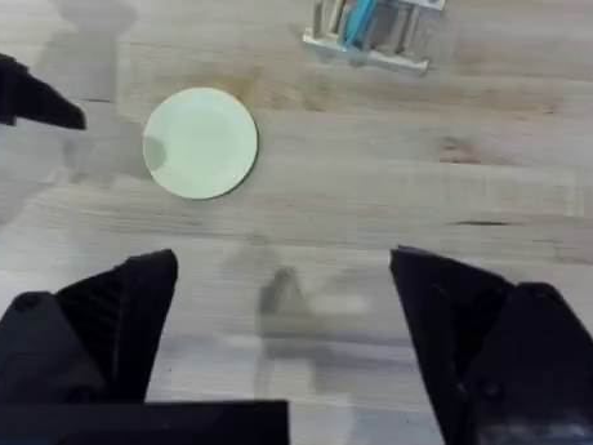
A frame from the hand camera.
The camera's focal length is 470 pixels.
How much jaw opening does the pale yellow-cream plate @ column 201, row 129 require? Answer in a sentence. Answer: Width-wise, the pale yellow-cream plate @ column 201, row 129 comes in at 116 mm.
